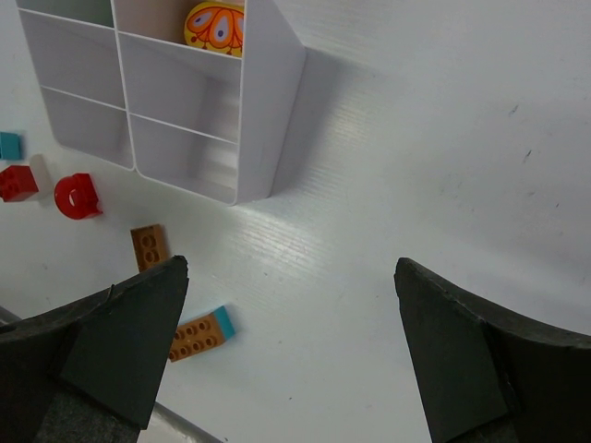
Prompt: Ignoring the half of the frame that the orange-brown brick at pixel (x=149, y=239) is in, which half remains to look at, right or left?
Response: right

Prompt: In the camera's view, which direction should the gripper travel to reach the orange-brown brick at pixel (x=149, y=239), right or left?
Response: left

Prompt: Suppose you trimmed away the right half of the picture. Would most of the small red lego at pixel (x=77, y=198) remain?
Response: yes

Prompt: If I crop the image to keep only what lies left of the gripper, will the small red lego at pixel (x=77, y=198) still be in the crop?
Response: yes

